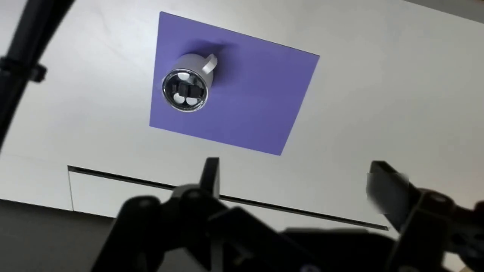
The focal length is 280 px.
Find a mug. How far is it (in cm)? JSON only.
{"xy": [189, 78], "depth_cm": 51.1}
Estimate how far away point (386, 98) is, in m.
0.624
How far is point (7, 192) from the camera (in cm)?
78.5
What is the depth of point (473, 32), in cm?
54.6
